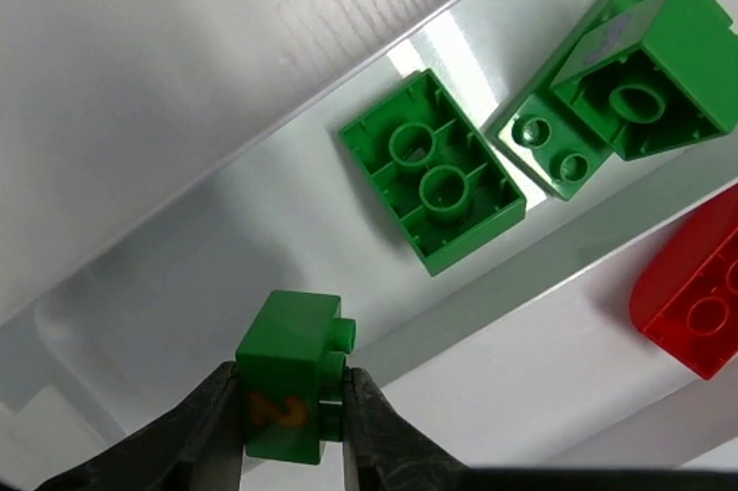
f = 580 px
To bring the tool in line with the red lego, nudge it right.
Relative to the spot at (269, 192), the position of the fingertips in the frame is lower.
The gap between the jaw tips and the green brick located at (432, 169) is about 69 mm.
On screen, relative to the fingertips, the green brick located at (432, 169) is higher.
